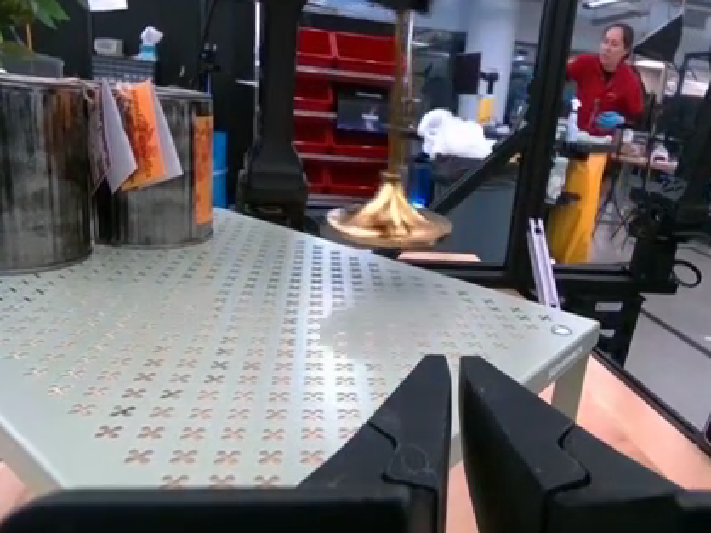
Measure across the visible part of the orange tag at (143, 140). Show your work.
Physical size ≈ 5.5 cm
Opposite edges: (143, 82), (143, 186)
Size in the image = 186 - 82 = 104 px
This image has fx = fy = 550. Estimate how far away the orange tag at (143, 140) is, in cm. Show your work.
Distance from the camera = focal length · physical size / size in the image = 550 · 5.5 / 104 = 29.1 cm
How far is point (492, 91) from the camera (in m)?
4.42
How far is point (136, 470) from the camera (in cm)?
14.0
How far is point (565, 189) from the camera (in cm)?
333.9
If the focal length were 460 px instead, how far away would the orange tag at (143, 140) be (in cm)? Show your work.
Distance from the camera = focal length · physical size / size in the image = 460 · 5.5 / 104 = 24.3 cm
